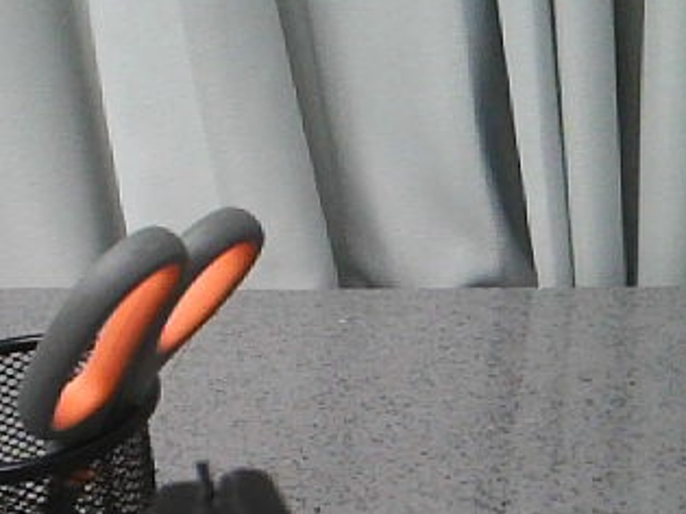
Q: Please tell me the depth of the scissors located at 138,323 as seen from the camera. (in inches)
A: 10.3 in
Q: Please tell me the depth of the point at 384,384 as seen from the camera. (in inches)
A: 20.5 in
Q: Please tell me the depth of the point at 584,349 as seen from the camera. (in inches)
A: 21.5 in
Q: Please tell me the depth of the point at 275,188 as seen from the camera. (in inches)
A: 25.1 in
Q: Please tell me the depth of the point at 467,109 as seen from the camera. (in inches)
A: 24.9 in
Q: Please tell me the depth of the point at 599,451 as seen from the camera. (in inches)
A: 18.0 in
